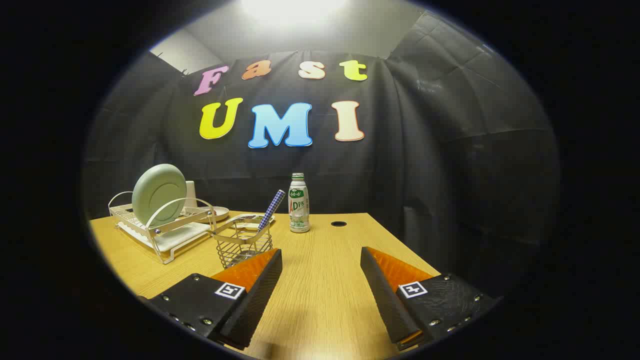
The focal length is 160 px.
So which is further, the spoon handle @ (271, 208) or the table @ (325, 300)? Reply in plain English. the spoon handle
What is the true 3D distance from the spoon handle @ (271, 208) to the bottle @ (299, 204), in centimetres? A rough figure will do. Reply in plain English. It's about 19 centimeters.
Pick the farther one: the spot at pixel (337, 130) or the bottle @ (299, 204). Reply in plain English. The spot at pixel (337, 130) is further away.
